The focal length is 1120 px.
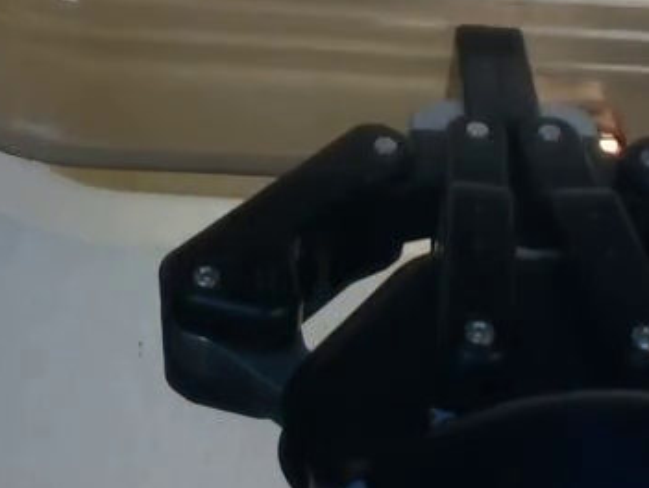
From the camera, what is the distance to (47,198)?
37.5 centimetres

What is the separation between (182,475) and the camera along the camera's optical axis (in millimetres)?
611

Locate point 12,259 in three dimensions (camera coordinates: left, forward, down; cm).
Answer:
(15.2, 54.8, 0.8)

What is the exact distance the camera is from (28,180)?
0.371 m

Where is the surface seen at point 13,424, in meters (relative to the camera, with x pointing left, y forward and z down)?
(0.162, 0.586, 0.094)

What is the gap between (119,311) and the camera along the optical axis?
56.5 centimetres

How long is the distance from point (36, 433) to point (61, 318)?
0.070m

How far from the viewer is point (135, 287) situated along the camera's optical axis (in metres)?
0.560

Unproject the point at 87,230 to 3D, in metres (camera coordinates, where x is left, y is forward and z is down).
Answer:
(0.080, 0.382, -0.005)

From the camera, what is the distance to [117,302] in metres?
0.563

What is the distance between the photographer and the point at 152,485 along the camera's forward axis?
0.611m

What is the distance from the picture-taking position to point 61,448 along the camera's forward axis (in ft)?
1.952

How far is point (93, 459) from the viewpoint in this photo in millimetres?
600
